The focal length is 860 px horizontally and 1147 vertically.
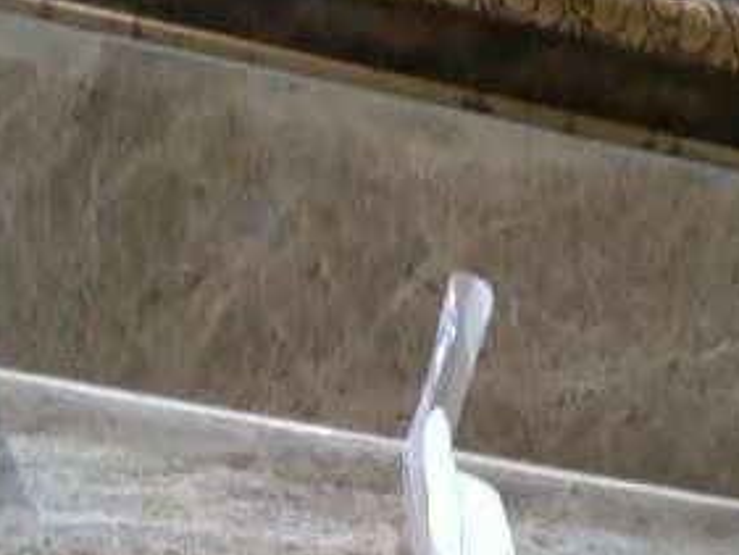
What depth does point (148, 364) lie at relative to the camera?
40.7 centimetres

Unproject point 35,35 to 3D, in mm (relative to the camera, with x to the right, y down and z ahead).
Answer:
(-145, -78, 387)

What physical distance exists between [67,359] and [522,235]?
217 millimetres

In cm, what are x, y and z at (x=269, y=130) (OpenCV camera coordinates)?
(-4.4, -4.9, 39.4)

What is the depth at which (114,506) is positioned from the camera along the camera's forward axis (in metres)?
0.323

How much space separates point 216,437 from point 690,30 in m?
0.249

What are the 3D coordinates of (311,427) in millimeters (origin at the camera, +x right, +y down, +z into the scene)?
(-27, 55, 413)

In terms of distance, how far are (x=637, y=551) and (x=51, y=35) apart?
305mm

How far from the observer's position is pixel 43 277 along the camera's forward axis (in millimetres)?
401

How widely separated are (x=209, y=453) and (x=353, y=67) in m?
0.143

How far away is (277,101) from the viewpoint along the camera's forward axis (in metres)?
0.392

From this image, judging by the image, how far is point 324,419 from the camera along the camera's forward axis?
41.3 centimetres

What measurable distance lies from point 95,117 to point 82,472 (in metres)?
0.122

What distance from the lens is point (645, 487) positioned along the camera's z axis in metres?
0.420

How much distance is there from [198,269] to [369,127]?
0.093 meters

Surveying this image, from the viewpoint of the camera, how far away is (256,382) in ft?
1.344

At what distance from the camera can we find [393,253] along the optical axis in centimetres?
40.3

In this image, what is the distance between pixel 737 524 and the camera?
403 mm
